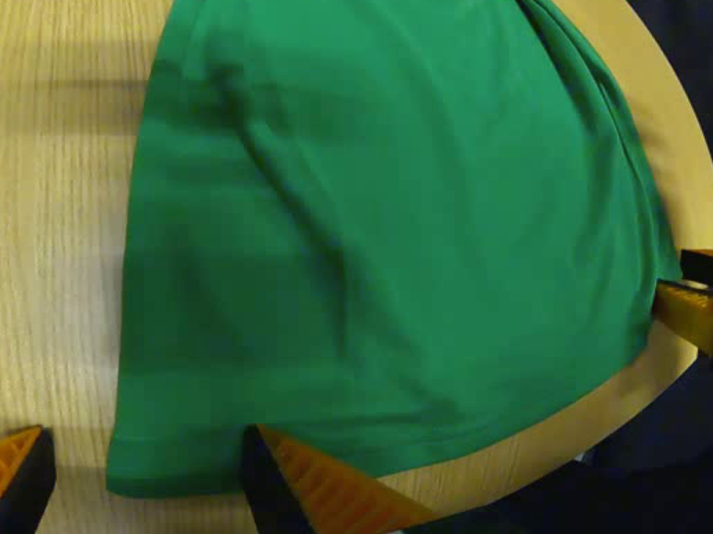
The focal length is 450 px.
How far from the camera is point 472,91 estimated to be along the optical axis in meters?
0.187

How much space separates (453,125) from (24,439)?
201 mm

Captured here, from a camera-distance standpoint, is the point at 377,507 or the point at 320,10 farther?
the point at 320,10

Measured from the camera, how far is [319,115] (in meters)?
0.148

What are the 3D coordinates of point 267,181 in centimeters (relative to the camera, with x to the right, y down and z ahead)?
(-2.7, -3.1, 13.8)

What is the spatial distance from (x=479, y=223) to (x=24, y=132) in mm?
170

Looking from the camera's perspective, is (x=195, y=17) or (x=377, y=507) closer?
(x=377, y=507)

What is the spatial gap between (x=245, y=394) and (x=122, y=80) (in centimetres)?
12.6

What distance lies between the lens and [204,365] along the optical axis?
12.3 cm

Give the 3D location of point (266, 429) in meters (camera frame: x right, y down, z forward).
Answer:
(-0.024, 0.057, 0.128)

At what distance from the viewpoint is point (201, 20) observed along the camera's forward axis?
13.6cm

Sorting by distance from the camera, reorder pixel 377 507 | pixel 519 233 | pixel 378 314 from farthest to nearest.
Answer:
1. pixel 519 233
2. pixel 378 314
3. pixel 377 507

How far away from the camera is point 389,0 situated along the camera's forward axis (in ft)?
0.586

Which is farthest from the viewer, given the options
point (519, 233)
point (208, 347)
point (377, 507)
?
point (519, 233)

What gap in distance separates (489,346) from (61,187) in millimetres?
168

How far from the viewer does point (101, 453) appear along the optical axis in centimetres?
10.8

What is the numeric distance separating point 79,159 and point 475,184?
5.81 inches

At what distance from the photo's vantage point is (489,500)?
0.182m

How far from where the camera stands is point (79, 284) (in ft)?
0.362

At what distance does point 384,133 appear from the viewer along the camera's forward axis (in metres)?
0.159

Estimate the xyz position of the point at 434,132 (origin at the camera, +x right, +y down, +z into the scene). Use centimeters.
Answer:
(3.5, -5.9, 17.0)

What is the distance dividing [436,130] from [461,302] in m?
0.074

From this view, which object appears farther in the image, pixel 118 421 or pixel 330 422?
pixel 330 422
